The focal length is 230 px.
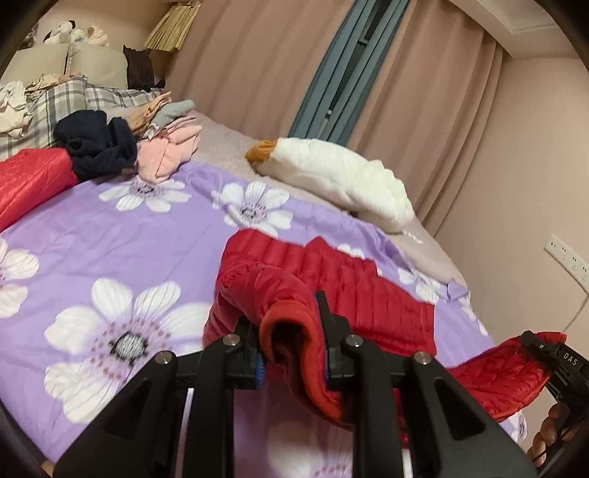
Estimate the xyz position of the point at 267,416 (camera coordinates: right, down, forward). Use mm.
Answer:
(-31, 197, 196)

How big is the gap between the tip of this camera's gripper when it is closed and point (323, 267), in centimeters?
26.7

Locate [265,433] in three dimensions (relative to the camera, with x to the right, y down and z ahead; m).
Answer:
(-0.032, 0.209, 0.178)

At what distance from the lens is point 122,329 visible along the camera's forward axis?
0.667ft

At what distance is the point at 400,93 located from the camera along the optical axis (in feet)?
3.655

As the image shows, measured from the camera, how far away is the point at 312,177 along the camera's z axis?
0.706m

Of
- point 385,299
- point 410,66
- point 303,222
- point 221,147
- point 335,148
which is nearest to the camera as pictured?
point 385,299

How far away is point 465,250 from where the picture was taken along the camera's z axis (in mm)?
1184

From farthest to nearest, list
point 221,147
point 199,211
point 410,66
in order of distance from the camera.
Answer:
1. point 410,66
2. point 221,147
3. point 199,211

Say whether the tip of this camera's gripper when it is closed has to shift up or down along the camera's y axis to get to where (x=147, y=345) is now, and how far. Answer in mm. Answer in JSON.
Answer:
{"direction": "down", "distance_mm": 90}

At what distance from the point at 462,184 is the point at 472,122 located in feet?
1.634

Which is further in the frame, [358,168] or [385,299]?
[358,168]

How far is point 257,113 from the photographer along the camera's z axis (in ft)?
4.183

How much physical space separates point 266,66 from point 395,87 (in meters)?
0.841

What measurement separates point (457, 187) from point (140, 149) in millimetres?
1866

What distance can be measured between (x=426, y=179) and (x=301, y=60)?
3.791 feet

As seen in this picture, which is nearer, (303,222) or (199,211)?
(199,211)

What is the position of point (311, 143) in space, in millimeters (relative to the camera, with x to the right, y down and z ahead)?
(58, -340, 739)

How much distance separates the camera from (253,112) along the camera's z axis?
1273 millimetres

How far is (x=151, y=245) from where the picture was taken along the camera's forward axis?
0.357 meters

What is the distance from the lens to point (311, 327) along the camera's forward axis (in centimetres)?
7.7

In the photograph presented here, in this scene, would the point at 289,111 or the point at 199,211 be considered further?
the point at 289,111

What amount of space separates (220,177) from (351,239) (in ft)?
1.432

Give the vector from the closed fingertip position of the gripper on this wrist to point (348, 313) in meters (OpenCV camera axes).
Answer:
(0.079, 0.073, 0.188)

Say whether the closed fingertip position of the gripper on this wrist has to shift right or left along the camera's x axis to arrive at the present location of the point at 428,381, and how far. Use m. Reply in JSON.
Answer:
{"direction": "right", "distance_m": 0.043}

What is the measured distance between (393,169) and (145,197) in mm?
1407

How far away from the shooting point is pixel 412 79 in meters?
1.051
